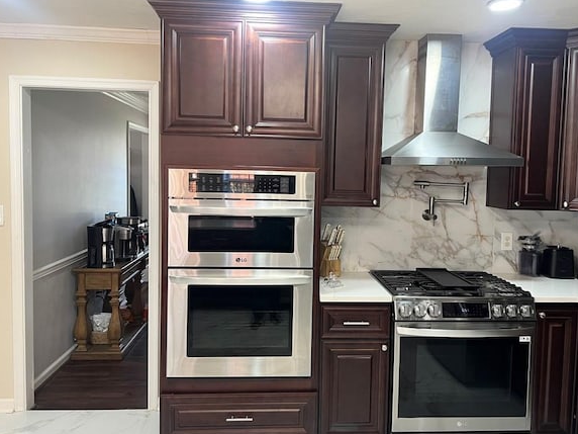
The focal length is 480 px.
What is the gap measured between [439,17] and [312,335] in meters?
1.86

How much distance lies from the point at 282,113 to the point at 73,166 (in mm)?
2359

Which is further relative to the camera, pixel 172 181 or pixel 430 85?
pixel 430 85

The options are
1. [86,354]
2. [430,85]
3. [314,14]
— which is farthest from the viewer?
[86,354]

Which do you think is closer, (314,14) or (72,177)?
(314,14)

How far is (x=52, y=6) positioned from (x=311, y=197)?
170 cm

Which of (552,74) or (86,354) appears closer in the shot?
(552,74)

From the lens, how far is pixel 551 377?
2658 mm

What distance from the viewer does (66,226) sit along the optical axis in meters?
3.92

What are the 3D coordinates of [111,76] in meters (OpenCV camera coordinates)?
(-1.11, -0.88, 2.97)

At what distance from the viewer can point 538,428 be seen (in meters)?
2.68

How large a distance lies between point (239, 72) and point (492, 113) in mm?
1716

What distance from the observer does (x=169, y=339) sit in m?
2.53

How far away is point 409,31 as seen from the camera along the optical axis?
287 cm

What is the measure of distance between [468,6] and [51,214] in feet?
10.5

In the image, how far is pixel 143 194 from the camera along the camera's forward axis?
634cm

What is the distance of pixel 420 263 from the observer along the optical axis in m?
3.22

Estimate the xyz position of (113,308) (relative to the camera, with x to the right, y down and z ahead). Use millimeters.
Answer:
(-1462, 758, 4007)

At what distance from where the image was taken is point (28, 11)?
261 centimetres

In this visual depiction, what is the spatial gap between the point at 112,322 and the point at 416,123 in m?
2.90

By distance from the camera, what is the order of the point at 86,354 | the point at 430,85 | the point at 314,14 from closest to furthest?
the point at 314,14, the point at 430,85, the point at 86,354

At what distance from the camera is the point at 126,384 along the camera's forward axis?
3.53 m

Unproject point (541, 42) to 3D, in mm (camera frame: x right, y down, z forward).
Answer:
(1498, -1033, 2785)
